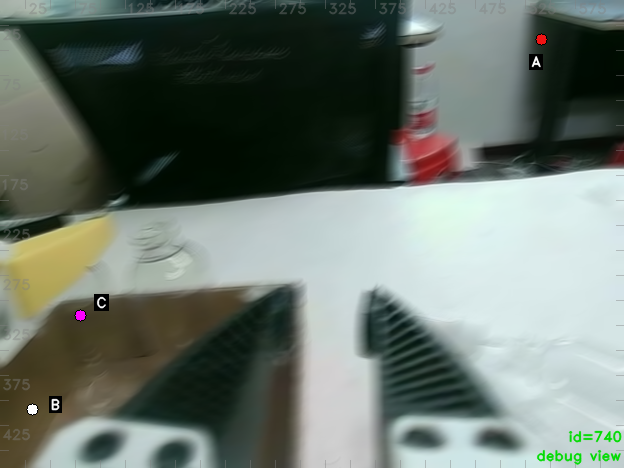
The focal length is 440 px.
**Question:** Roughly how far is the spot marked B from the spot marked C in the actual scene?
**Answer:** roughly 5.7 centimeters

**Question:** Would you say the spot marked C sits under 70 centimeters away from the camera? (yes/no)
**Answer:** yes

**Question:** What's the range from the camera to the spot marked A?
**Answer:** roughly 207.4 centimeters

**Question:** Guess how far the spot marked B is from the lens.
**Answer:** roughly 25.1 centimeters

